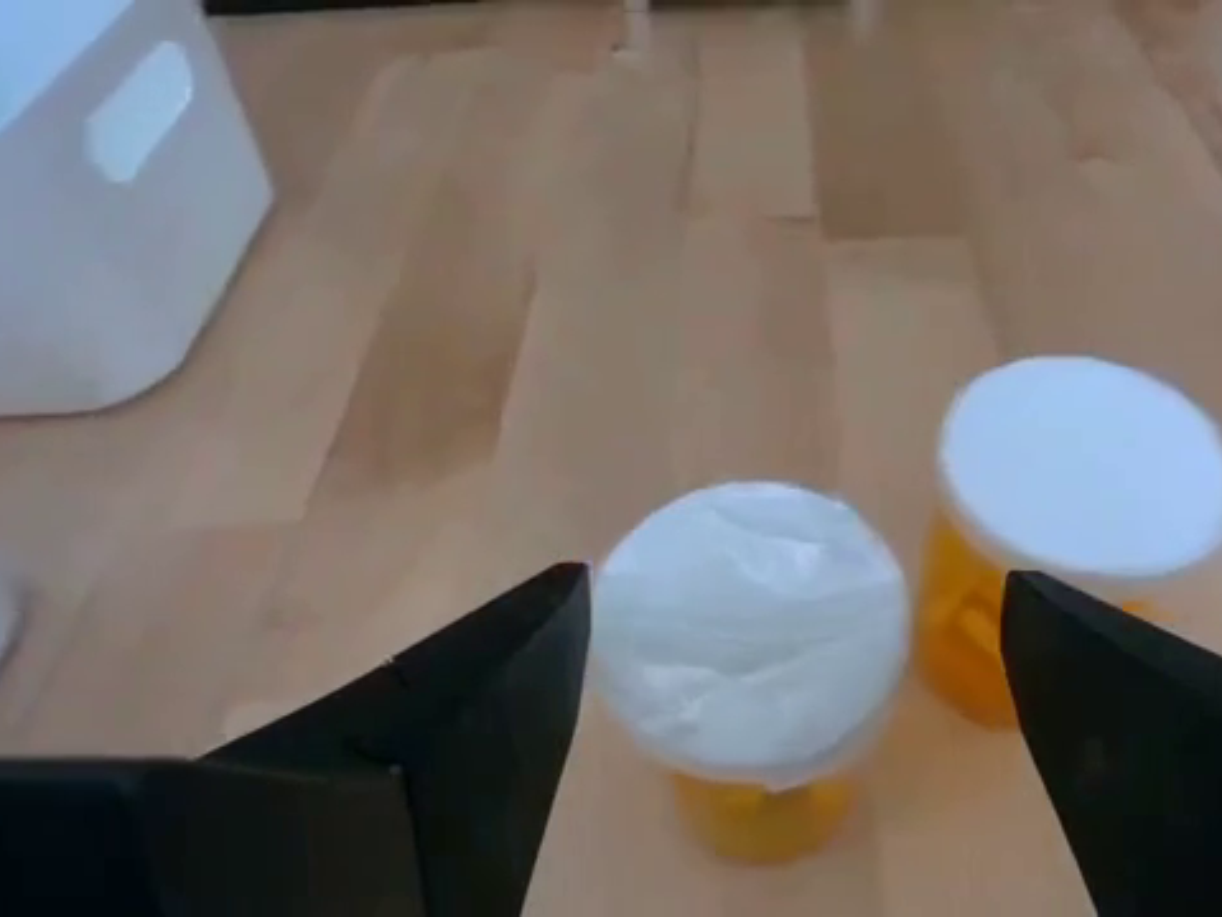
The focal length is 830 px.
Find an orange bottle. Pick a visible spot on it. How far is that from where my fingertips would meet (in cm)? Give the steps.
Where the fingertips would meet: pixel (799, 611), depth ≈ 11.0 cm
Orange bottle: pixel (754, 648), depth ≈ 10.5 cm
Ahead = object depth - fingertip depth = 10.5 - 11.0 = -0.5 cm
Right of the fingertips ≈ -0.6 cm
Down from the fingertips ≈ 0.4 cm
Total distance = √(ahead² + right² + down²) = √((-0.5)² + (-0.6)² + 0.4²) = 0.9 cm
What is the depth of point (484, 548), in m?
0.203
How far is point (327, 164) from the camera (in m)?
0.322
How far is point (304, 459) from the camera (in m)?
0.225
